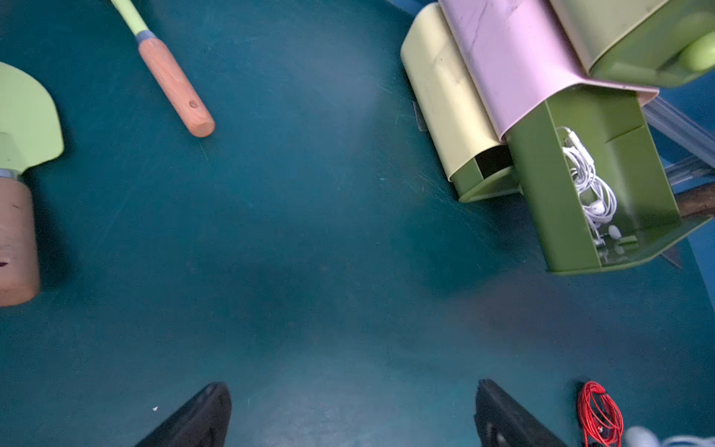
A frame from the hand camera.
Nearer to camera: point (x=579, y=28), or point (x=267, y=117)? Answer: point (x=579, y=28)
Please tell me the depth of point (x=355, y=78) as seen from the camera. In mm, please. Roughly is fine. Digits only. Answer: 320
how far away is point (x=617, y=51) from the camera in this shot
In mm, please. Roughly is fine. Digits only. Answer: 172
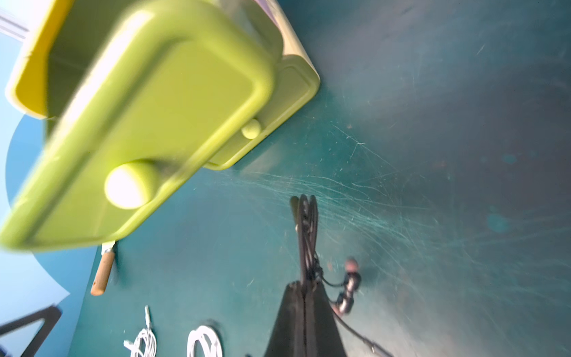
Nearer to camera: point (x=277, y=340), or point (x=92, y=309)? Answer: point (x=277, y=340)
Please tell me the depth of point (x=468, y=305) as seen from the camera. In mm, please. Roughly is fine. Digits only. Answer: 166
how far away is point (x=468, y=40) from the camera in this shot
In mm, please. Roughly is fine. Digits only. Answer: 199
